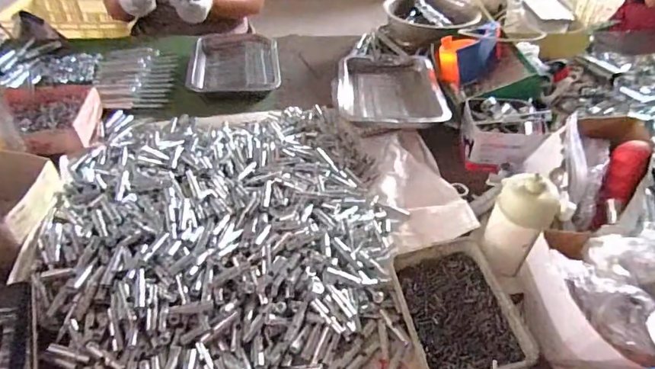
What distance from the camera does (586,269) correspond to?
468 mm

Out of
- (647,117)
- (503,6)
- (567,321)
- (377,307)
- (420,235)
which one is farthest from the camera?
(503,6)

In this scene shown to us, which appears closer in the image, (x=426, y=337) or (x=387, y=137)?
(x=426, y=337)

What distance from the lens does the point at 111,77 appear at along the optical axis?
92.6cm

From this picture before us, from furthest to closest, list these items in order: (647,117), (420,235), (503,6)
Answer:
(503,6), (647,117), (420,235)

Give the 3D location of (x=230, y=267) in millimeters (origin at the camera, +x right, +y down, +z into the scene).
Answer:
(-121, 104, 561)

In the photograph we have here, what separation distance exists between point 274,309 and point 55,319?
0.850ft

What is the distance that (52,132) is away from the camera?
80.3 centimetres

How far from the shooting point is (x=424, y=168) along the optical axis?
73.7cm

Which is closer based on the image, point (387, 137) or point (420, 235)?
point (420, 235)

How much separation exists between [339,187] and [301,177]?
5.8 cm

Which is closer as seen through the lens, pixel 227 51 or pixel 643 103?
pixel 643 103

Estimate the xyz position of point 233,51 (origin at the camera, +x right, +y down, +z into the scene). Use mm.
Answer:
(-217, -307, 1035)

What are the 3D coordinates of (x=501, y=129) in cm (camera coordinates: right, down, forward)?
(30.0, -9.5, 77.2)

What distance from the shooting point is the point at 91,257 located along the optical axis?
0.56 m

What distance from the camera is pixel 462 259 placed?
0.58 metres

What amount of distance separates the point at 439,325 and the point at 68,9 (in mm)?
1915

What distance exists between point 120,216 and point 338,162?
329 millimetres

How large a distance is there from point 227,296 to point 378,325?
189mm

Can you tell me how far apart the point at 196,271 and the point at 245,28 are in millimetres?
1056

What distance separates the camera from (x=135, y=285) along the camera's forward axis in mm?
535

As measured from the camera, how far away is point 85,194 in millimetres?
634

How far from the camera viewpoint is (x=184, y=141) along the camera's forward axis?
2.451ft
